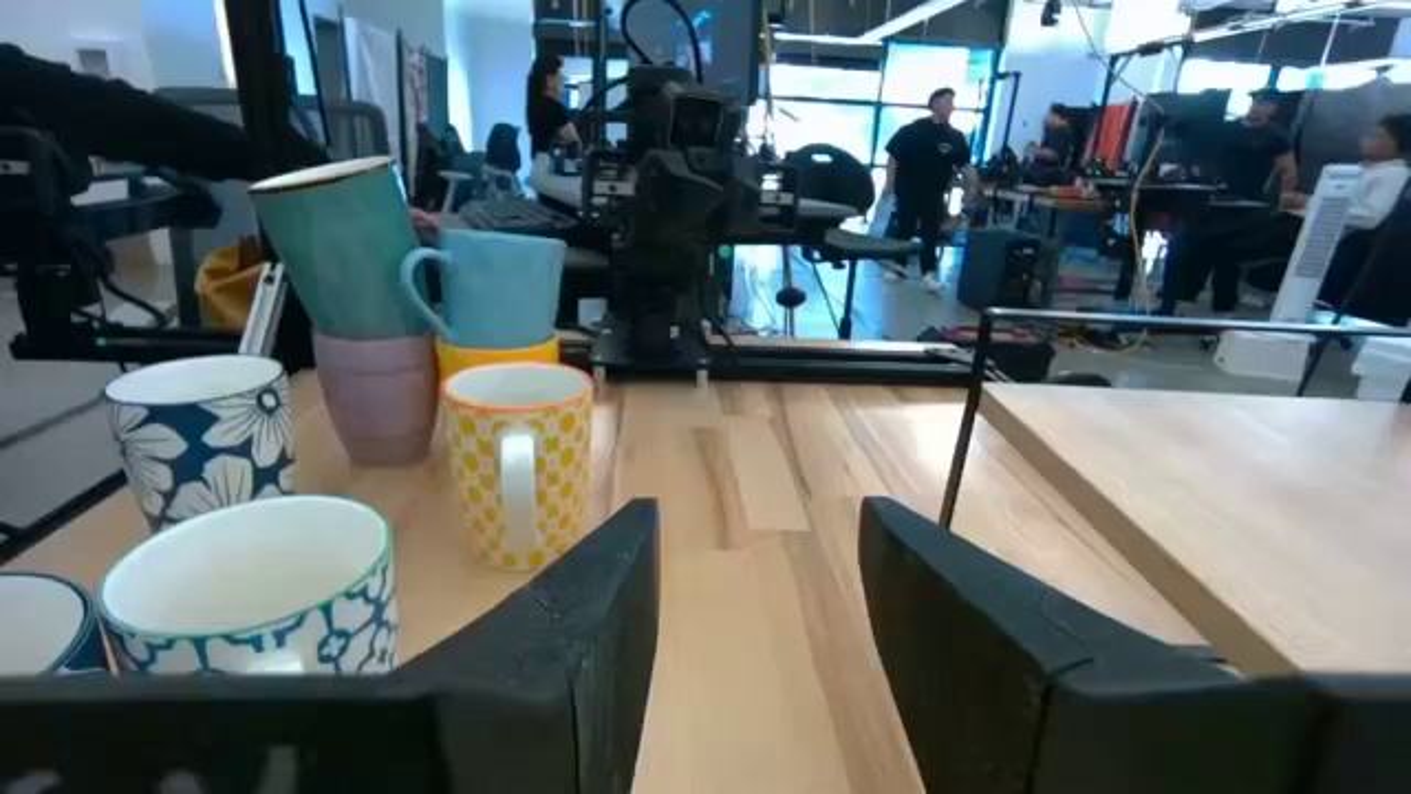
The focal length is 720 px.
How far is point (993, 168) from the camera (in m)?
4.945
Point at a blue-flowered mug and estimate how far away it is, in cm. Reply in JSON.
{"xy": [51, 642], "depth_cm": 19.6}
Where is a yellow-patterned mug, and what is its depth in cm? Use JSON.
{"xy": [508, 477], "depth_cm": 36.3}
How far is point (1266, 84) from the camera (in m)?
4.285
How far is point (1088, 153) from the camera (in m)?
4.702
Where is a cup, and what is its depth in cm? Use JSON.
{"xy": [199, 409], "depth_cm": 36.3}
